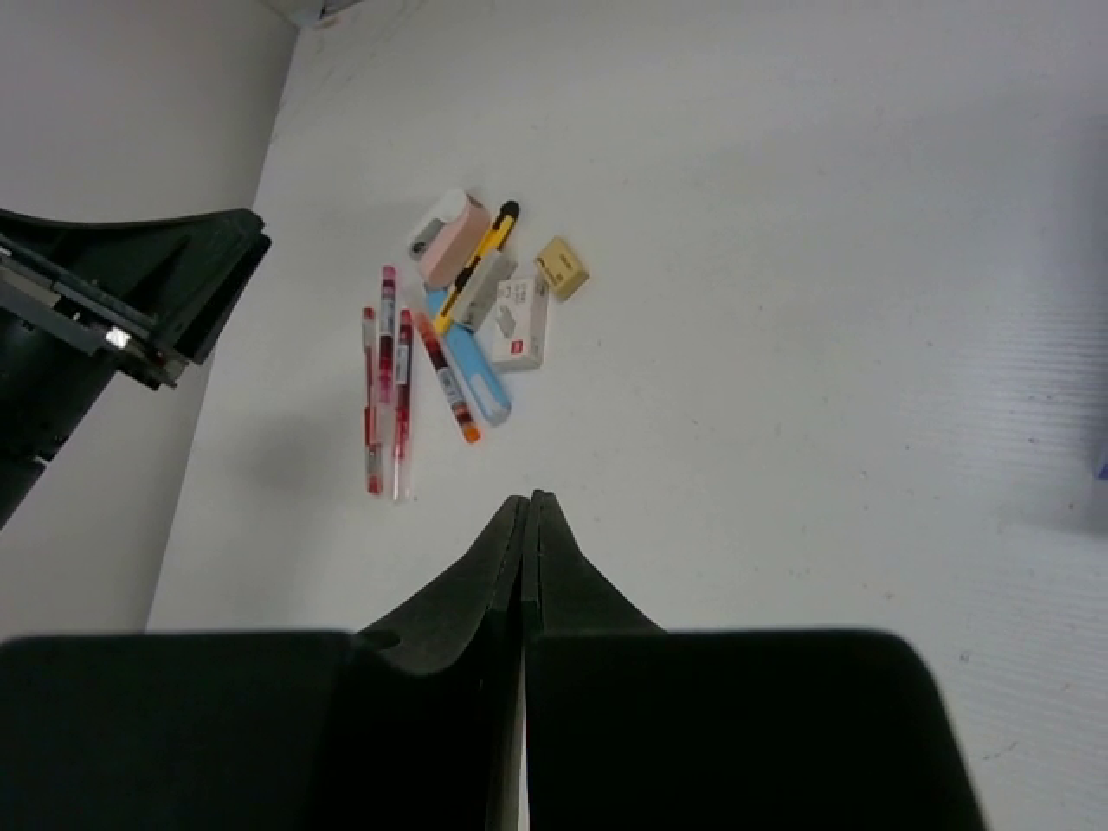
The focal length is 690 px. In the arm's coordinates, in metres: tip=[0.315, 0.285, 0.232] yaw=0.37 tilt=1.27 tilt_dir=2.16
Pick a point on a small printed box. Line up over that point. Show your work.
Small printed box: at (521, 298)
Going straight down, the gripper lands at: (814, 581)
Gap right in the picture ≈ -0.148 m
Gap up in the picture ≈ 0.180 m
Picture right, in the arm's axes = (cos(yaw), sin(yaw)) = (cos(0.37), sin(0.37)) = (0.932, 0.362)
Picture up, in the arm's axes = (-sin(yaw), cos(yaw)) = (-0.362, 0.932)
Move = gap right × picture right + gap up × picture up = -0.148 × (0.932, 0.362) + 0.180 × (-0.362, 0.932) = (-0.203, 0.114) m
New position = tip + move = (0.315, 0.285) + (-0.203, 0.114) = (0.112, 0.399) m
Distance to move = √((-0.203)² + 0.114²) = 0.233 m
Lined up before the move (within 0.02 m)? 0.233 ≥ 0.02, so no
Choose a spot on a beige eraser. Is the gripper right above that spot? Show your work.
Beige eraser: at (563, 272)
Going straight down, the gripper lands at: (814, 581)
Gap right in the picture ≈ -0.118 m
Gap up in the picture ≈ 0.188 m
Picture right, in the arm's axes = (cos(yaw), sin(yaw)) = (cos(0.37), sin(0.37)) = (0.932, 0.362)
Picture up, in the arm's axes = (-sin(yaw), cos(yaw)) = (-0.362, 0.932)
Move = gap right × picture right + gap up × picture up = -0.118 × (0.932, 0.362) + 0.188 × (-0.362, 0.932) = (-0.178, 0.133) m
New position = tip + move = (0.315, 0.285) + (-0.178, 0.133) = (0.137, 0.418) m
Distance to move = √((-0.178)² + 0.133²) = 0.222 m
Lined up (within 0.02 m)? 0.222 ≥ 0.02, so no
